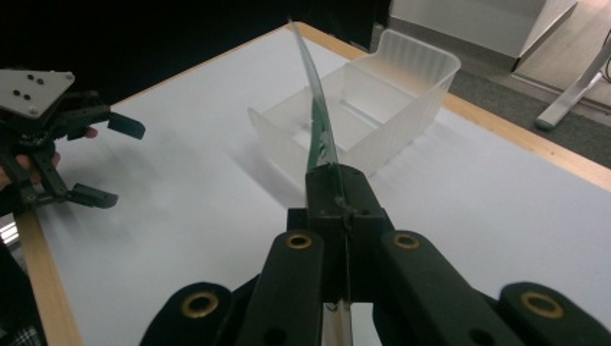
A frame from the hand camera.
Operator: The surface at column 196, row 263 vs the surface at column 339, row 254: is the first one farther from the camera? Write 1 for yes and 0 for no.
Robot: 1
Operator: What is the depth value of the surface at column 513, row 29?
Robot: 146.1 centimeters
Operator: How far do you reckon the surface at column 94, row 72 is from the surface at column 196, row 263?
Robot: 120.8 centimeters
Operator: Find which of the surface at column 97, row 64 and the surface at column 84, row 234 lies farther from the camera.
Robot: The surface at column 97, row 64
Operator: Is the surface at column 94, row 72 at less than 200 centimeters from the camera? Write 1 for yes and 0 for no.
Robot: 1
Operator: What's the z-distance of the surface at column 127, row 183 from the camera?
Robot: 40.0 centimeters
